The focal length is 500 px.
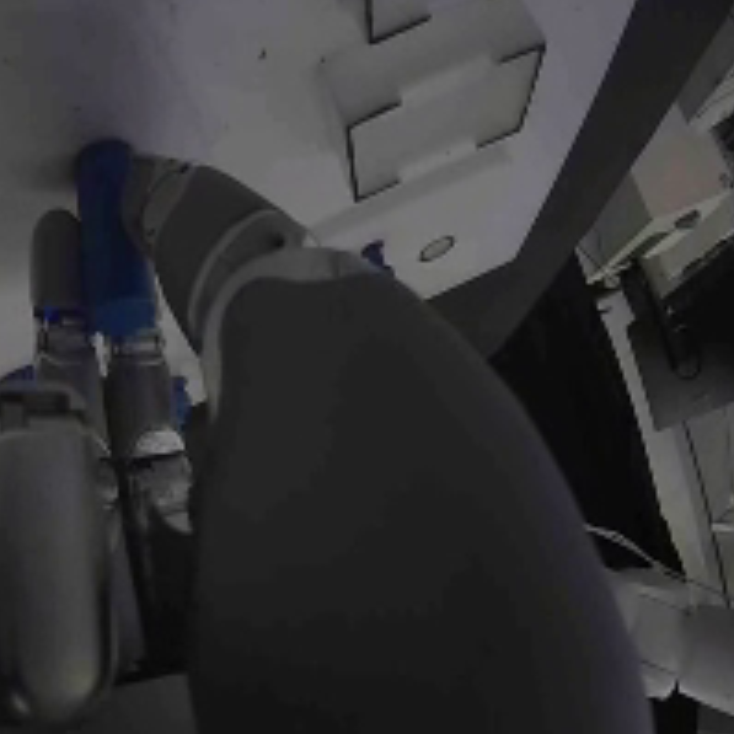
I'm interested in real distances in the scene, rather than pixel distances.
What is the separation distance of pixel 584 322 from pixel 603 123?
1.30m

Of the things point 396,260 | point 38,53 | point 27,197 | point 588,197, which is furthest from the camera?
point 588,197

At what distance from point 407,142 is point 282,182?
0.161 ft

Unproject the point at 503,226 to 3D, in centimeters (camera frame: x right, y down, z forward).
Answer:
(8.8, -7.0, 31.1)

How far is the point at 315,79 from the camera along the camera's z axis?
14.0 centimetres

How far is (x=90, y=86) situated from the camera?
0.09m

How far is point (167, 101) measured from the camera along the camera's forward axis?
0.11m

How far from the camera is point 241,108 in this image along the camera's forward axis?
135 millimetres

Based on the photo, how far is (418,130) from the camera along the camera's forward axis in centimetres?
15.3

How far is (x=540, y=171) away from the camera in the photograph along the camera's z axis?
266 mm

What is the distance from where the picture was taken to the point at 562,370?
1383mm

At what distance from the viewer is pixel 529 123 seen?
212mm

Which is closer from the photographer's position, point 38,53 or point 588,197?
point 38,53

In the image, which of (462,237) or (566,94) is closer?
(566,94)

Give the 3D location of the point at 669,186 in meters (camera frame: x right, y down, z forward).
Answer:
(0.934, -0.424, 1.372)

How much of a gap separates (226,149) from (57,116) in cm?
6.2

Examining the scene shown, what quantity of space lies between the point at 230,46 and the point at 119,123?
0.03 metres

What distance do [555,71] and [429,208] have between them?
75 millimetres

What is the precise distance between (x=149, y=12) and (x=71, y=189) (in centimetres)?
4.5

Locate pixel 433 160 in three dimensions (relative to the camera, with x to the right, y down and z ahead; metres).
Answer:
(0.025, -0.058, 0.172)

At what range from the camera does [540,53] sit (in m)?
0.14

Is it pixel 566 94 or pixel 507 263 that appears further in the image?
pixel 507 263

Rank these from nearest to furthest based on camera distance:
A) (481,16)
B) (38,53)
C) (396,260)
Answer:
(38,53) < (481,16) < (396,260)
